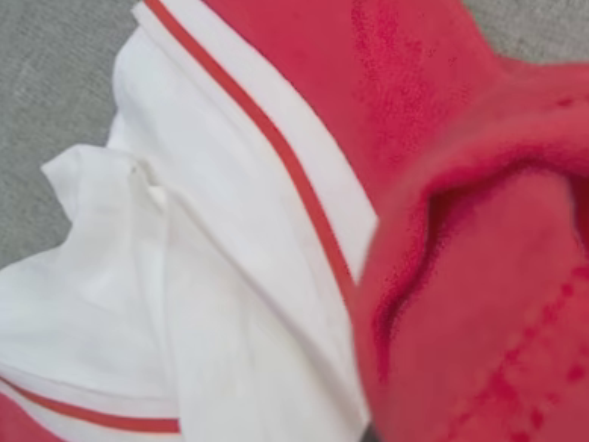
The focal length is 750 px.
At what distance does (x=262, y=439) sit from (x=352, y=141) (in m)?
0.072

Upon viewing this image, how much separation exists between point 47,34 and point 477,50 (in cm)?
16.4

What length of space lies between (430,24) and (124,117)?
9.0 centimetres

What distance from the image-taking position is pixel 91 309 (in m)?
0.213

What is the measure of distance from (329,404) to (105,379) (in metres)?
0.069

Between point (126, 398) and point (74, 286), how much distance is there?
0.037 meters

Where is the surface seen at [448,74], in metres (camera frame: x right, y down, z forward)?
(0.036, -0.034, 0.174)

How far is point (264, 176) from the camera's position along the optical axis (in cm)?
19.1

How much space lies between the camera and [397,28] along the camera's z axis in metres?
0.184

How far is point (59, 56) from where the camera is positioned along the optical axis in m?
0.272

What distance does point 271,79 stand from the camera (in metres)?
0.196

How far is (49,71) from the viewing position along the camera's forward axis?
0.274 meters

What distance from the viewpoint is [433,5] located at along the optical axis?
0.182m

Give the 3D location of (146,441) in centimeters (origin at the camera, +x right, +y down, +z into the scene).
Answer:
(-3.7, 5.5, 19.5)

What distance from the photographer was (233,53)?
0.203 m

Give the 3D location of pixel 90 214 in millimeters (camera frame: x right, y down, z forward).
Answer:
(-54, -1, 217)

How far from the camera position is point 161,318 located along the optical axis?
7.55 inches
